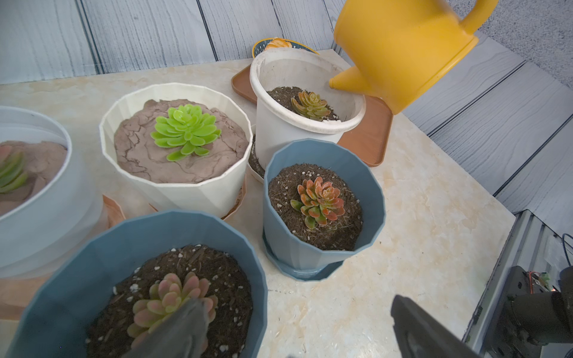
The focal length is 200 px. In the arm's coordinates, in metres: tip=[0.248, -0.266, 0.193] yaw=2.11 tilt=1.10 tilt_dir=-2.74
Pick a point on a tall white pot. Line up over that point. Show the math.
Tall white pot: at (72, 197)
Going straight down, the gripper lands at: (269, 316)
Offset right in the image ~ -0.171 m
Offset up in the image ~ 0.079 m
Image right, in the arm's axes = (cos(yaw), sin(yaw)) = (cos(2.11), sin(2.11)) = (-0.513, 0.858)
Image up, in the arm's axes = (-sin(yaw), cos(yaw)) = (-0.858, -0.513)
Move = offset right * image right + offset up * image up = -0.171 * (-0.513, 0.858) + 0.079 * (-0.858, -0.513) = (0.020, -0.187) m
Goal = tip + move = (0.248, -0.266) + (0.020, -0.187) = (0.268, -0.453) m
Distance to move = sqrt(0.020**2 + (-0.187)**2) = 0.188 m
Lined up before the move (within 0.02 m)? 0.188 >= 0.02, so no
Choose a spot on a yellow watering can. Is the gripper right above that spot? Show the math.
Yellow watering can: at (404, 40)
Going straight down, the gripper lands at: (269, 316)
Offset right in the image ~ 0.093 m
Offset up in the image ~ 0.202 m
Image right, in the arm's axes = (cos(yaw), sin(yaw)) = (cos(2.11), sin(2.11)) = (-0.513, 0.858)
Image up, in the arm's axes = (-sin(yaw), cos(yaw)) = (-0.858, -0.513)
Move = offset right * image right + offset up * image up = 0.093 * (-0.513, 0.858) + 0.202 * (-0.858, -0.513) = (-0.221, -0.024) m
Goal = tip + move = (0.248, -0.266) + (-0.221, -0.024) = (0.027, -0.290) m
Distance to move = sqrt((-0.221)**2 + (-0.024)**2) = 0.222 m
Lined up (within 0.02 m)? 0.222 >= 0.02, so no
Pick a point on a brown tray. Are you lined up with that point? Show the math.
Brown tray: at (365, 140)
Going straight down, the gripper lands at: (269, 316)
Offset right in the image ~ 0.223 m
Offset up in the image ~ 0.349 m
Image right, in the arm's axes = (cos(yaw), sin(yaw)) = (cos(2.11), sin(2.11)) = (-0.513, 0.858)
Image up, in the arm's axes = (-sin(yaw), cos(yaw)) = (-0.858, -0.513)
Move = offset right * image right + offset up * image up = 0.223 * (-0.513, 0.858) + 0.349 * (-0.858, -0.513) = (-0.414, 0.012) m
Goal = tip + move = (0.248, -0.266) + (-0.414, 0.012) = (-0.166, -0.254) m
Distance to move = sqrt((-0.414)**2 + 0.012**2) = 0.414 m
Lined up (within 0.02 m)? 0.414 >= 0.02, so no
